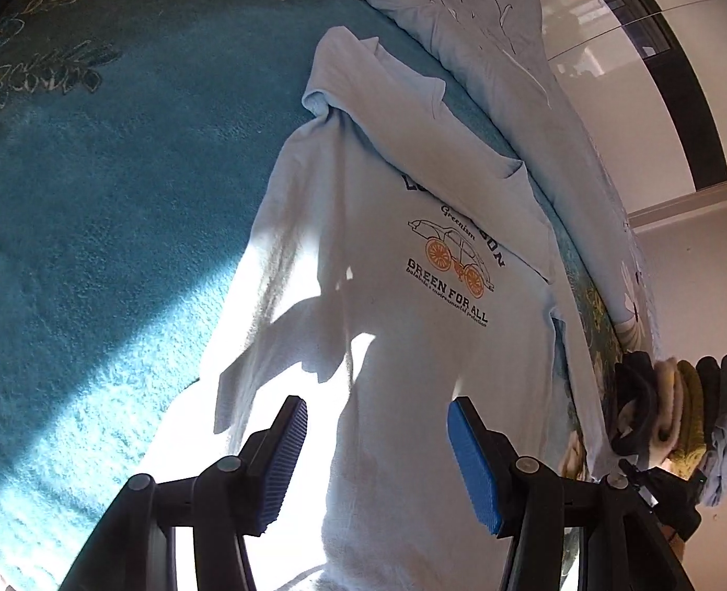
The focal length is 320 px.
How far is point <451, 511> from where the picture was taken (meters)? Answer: The camera is separated from point <451, 511> by 0.179 meters.
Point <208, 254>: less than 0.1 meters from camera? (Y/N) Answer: N
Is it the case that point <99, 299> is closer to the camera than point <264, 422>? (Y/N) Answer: Y
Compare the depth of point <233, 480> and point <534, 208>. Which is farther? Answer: In terms of distance to the camera, between point <233, 480> and point <534, 208> the larger belongs to point <534, 208>.
